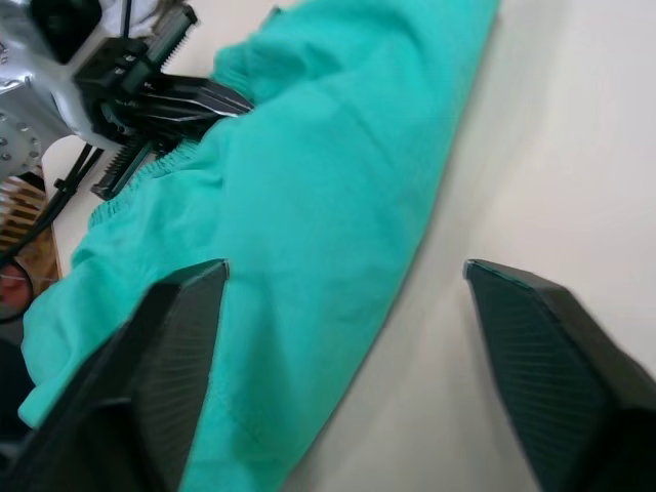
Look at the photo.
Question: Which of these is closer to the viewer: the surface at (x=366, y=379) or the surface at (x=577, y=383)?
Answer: surface at (x=577, y=383)

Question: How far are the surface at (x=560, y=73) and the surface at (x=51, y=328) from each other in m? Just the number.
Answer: 0.223

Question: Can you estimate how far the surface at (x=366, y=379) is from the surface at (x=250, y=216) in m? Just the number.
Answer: 0.064

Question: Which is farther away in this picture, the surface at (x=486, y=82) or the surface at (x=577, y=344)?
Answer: surface at (x=486, y=82)

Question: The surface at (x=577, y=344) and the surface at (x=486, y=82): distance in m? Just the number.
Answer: 0.122

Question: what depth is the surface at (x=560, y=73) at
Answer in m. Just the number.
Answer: 0.140

